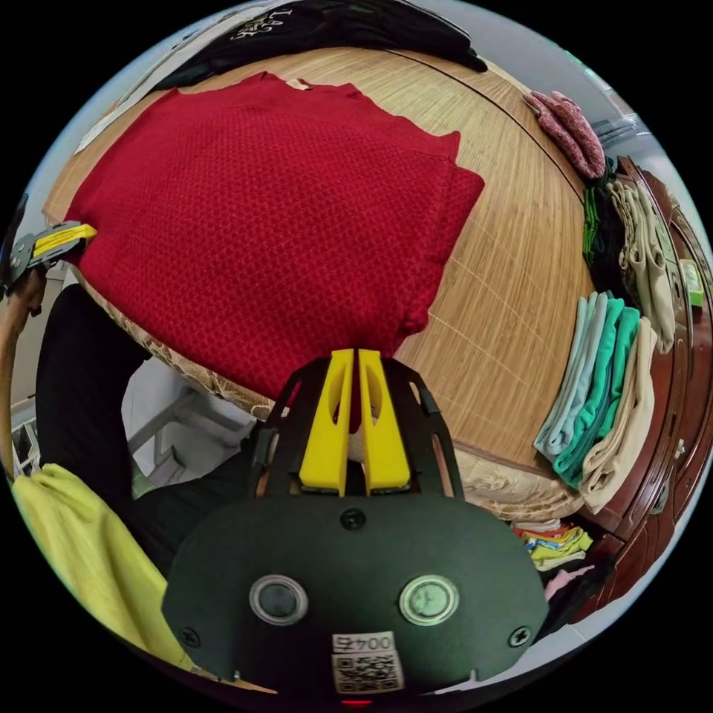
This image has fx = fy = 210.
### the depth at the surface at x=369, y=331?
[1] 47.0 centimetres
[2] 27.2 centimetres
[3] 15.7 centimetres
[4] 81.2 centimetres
3

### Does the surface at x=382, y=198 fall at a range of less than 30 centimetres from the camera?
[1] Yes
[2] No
1

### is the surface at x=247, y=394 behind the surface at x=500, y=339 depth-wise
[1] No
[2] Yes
1

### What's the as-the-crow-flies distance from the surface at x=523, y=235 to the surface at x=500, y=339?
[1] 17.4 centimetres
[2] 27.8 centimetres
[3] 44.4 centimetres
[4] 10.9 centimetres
1

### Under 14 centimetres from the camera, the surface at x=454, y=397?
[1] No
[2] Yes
1

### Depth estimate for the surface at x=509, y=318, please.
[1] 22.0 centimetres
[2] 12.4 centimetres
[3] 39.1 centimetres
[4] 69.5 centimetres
1

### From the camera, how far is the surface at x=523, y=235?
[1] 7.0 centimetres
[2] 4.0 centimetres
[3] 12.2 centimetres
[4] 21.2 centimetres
4

